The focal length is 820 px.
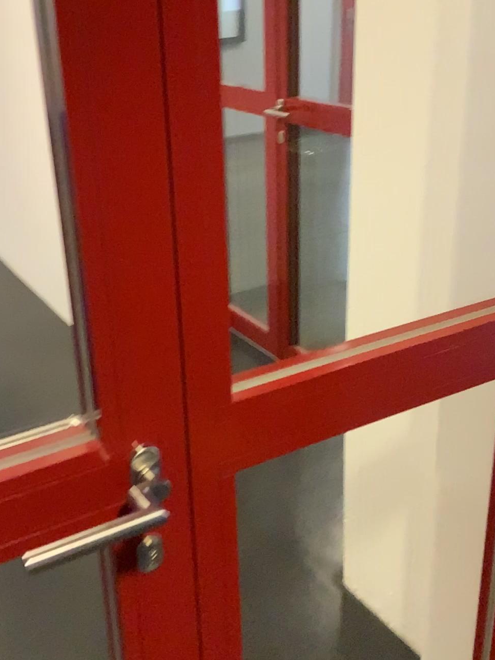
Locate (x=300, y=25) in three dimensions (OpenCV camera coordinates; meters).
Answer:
(0.18, -1.05, 2.80)

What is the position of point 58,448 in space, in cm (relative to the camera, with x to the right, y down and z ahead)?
(-19, 12, 82)

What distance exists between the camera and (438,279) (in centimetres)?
149

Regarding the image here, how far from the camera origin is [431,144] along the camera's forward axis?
146 cm

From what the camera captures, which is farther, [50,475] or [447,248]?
[447,248]

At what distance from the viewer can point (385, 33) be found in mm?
1529

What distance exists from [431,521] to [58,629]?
1.00 meters

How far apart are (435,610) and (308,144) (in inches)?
73.0

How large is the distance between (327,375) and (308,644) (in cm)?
131

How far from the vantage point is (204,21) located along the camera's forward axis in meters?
0.71

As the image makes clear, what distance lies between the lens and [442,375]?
41.4 inches

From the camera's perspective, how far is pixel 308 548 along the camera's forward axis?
92.2 inches

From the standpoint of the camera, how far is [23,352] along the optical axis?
358 cm

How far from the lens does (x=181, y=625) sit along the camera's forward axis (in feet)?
3.16

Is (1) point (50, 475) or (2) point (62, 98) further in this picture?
(1) point (50, 475)

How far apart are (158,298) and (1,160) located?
3.65m

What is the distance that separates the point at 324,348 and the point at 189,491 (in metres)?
0.23

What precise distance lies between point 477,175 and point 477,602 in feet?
2.42

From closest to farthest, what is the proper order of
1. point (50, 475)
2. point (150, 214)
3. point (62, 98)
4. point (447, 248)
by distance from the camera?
point (62, 98)
point (150, 214)
point (50, 475)
point (447, 248)

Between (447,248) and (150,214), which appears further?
(447,248)

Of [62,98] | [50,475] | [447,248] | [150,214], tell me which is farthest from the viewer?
[447,248]

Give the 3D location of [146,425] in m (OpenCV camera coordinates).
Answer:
(-0.10, 0.10, 0.84)

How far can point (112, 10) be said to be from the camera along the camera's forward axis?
2.20 ft
